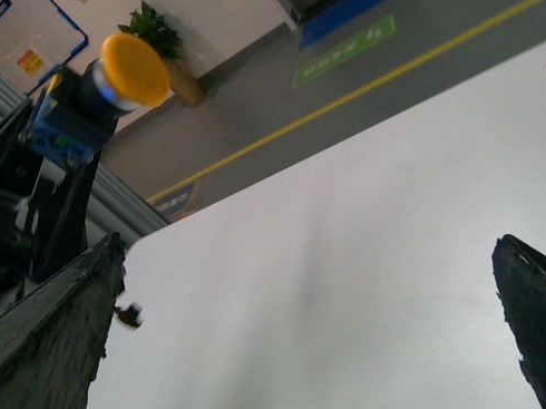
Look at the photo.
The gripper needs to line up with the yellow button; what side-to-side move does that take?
Left: 0.066m.
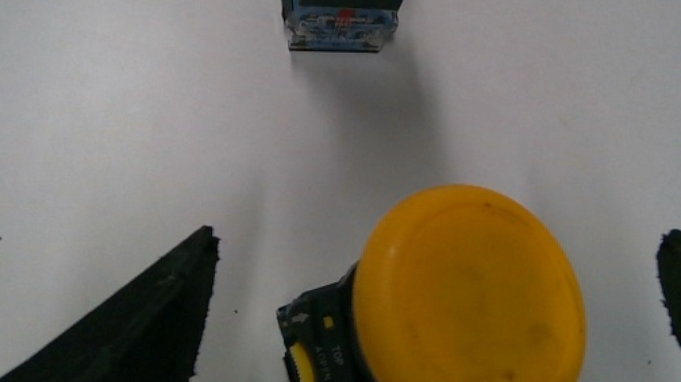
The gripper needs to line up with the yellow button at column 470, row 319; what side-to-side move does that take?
Right: 0.005m.
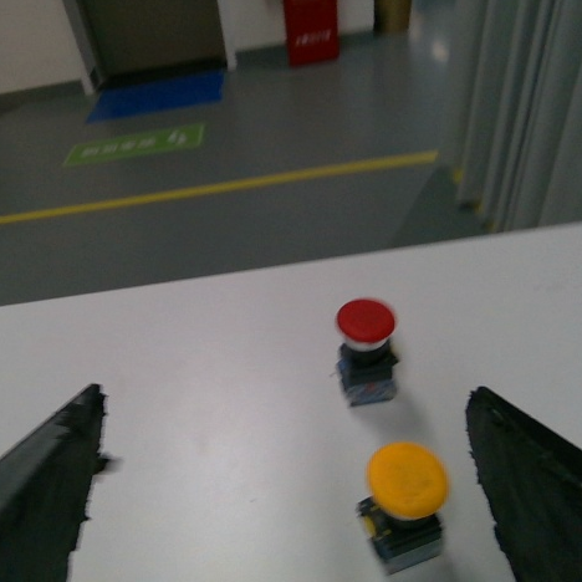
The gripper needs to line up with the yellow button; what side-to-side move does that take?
Right: 0.073m.
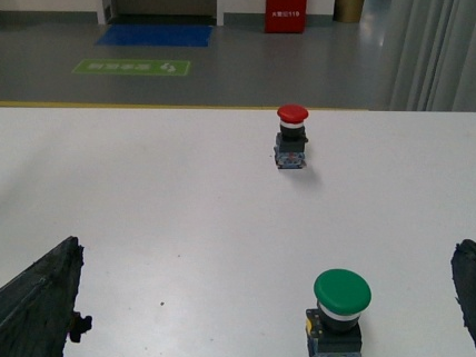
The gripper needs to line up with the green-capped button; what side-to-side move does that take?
Right: 0.069m.
